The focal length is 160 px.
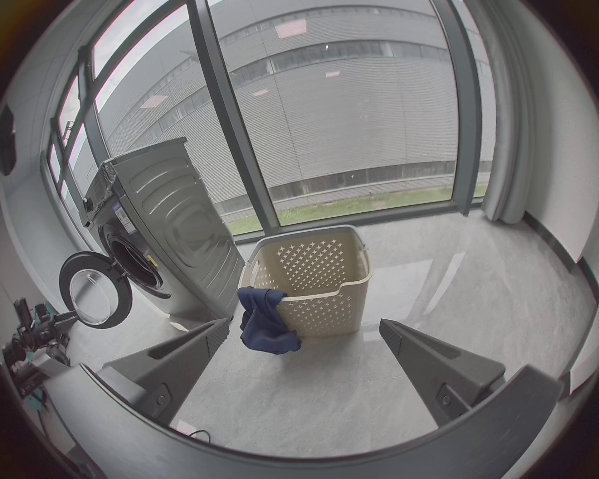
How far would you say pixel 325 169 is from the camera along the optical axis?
98.7cm

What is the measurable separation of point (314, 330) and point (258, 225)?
92.0 cm

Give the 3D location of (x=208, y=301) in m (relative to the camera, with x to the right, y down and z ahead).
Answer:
(-0.390, 0.268, 0.611)

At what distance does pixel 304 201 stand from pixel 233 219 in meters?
0.585

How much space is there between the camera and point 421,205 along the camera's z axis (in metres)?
1.030

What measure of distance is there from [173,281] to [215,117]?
3.113ft

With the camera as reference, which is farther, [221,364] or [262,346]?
[221,364]

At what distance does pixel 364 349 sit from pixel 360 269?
0.306 meters

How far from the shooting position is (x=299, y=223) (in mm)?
1227

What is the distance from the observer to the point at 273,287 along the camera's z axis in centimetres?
65.8

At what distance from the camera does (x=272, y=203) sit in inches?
45.67

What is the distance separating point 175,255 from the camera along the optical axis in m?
0.492

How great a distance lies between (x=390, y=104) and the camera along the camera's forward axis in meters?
0.699

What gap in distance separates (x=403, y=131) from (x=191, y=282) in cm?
136.5

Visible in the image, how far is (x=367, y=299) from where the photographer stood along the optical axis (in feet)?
2.158

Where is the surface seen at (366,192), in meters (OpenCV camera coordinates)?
(0.462, -0.326, 1.053)

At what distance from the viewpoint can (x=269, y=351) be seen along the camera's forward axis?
0.386 metres

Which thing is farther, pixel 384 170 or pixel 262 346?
pixel 384 170

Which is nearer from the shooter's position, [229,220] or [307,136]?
[307,136]

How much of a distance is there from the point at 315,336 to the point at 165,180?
0.829m

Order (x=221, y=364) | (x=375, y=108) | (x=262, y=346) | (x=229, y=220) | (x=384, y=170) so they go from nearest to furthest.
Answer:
(x=262, y=346) < (x=221, y=364) < (x=375, y=108) < (x=384, y=170) < (x=229, y=220)

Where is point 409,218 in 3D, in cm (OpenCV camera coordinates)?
(79.5, -15.1, 103.4)

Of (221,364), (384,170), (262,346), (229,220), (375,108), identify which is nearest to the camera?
(262,346)
